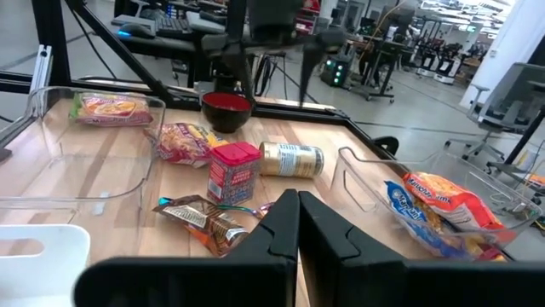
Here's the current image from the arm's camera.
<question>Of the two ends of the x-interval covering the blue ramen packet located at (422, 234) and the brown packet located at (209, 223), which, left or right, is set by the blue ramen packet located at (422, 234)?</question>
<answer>right</answer>
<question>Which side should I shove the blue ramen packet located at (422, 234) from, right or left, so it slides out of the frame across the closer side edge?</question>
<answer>left</answer>
